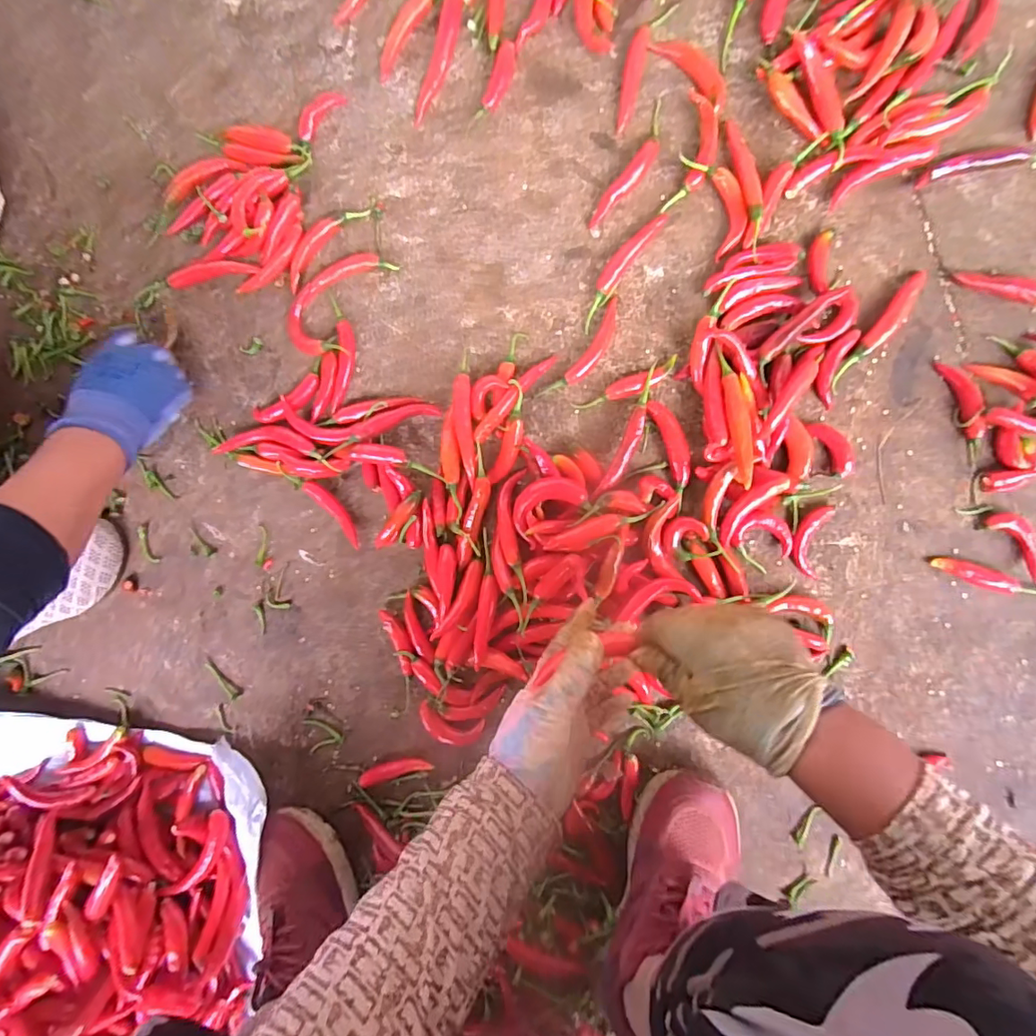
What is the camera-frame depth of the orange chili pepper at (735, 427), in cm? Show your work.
Edge pixels: (732, 369), (745, 488)
Real size parallel to the image plane ≈ 10.9 cm
Size in the image = √((745 - 732)² + (488 - 369)²) = 120 px
Focal length ≈ 520 px
Depth = focal length · real size / size in the image = 520 · 10.9 / 120 = 47.2 cm
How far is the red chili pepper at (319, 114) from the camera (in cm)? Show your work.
Edge pixels: (337, 93), (298, 139)
Real size parallel to the image plane ≈ 6.4 cm
Size in the image = √((337 - 298)² + (139 - 93)²) = 60 px
Depth = focal length · real size / size in the image = 520 · 6.4 / 60 = 55.5 cm
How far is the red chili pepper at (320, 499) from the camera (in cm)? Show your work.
Edge pixels: (284, 469), (360, 545)
Real size parallel to the image plane ≈ 11.3 cm
Size in the image = √((360 - 284)² + (545 - 469)²) = 107 px
Depth = focal length · real size / size in the image = 520 · 11.3 / 107 = 54.9 cm
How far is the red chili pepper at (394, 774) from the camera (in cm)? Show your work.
Edge pixels: (357, 783), (431, 763)
Real size parallel to the image plane ≈ 8.0 cm
Size in the image = √((431 - 357)² + (783 - 763)²) = 77 px
Depth = focal length · real size / size in the image = 520 · 8.0 / 77 = 54.0 cm
